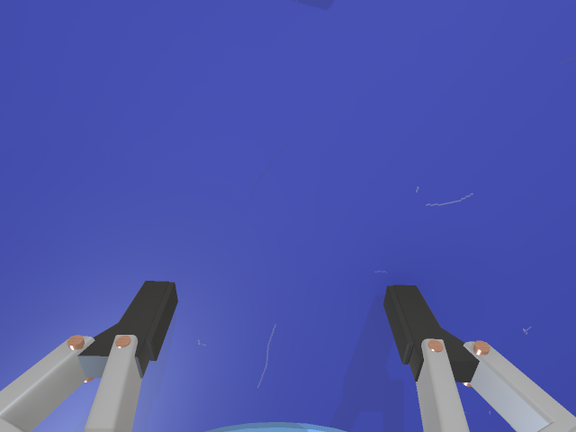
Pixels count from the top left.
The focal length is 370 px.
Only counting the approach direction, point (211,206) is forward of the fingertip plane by 0.016 m.
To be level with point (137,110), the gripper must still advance 0.023 m.
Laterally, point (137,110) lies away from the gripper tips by 0.053 m left.
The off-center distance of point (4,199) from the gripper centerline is 0.117 m left.
